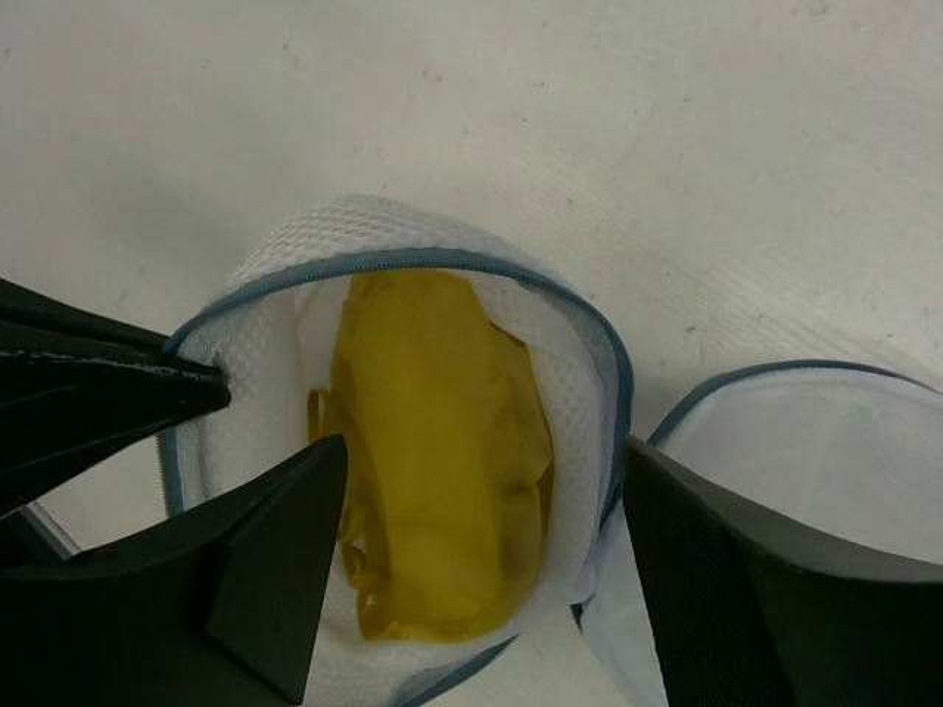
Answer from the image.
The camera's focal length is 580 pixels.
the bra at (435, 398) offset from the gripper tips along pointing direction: 2.5cm
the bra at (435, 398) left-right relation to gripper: left
